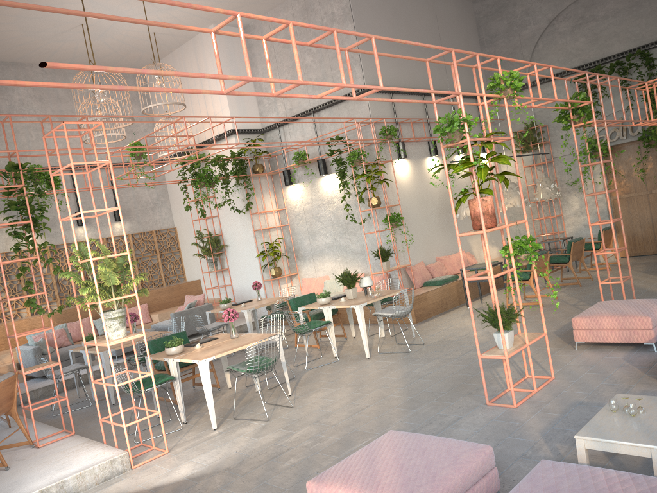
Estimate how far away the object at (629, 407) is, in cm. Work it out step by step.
Edge pixels: (608, 405), (645, 409)
Real span ~ 25.2 cm
Apparent span = sqrt((645 - 608)**2 + (409 - 405)**2) = 37 px
Focal length ~ 570 px
Distance = focal length * real span / apparent span = 570 * 25.2 / 37 = 388.2 cm
